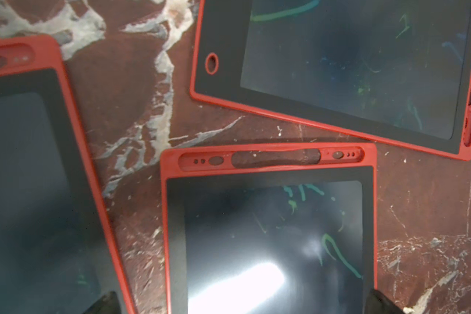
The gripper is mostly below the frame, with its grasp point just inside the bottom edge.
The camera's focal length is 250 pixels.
Measure how far the tablet at <344, 34> is from the gripper's fingertips. Use centimeters.
16.2 cm

